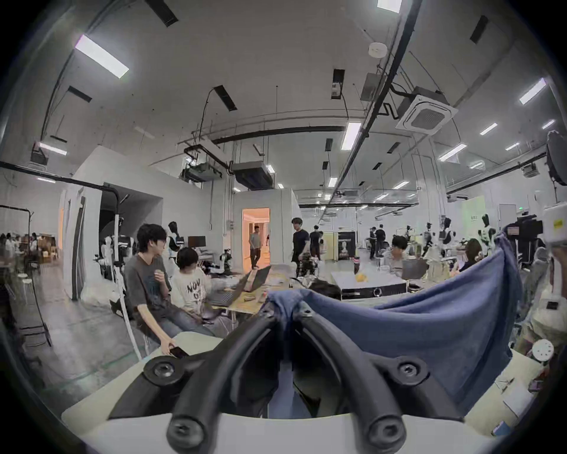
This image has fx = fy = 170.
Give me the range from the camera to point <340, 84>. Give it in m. 3.31 meters
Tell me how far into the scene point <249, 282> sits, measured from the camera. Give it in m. 1.35 meters
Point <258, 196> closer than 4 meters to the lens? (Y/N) N
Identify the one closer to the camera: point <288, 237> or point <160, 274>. point <160, 274>
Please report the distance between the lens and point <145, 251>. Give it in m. 1.01 meters
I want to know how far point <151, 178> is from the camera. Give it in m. 3.52 meters
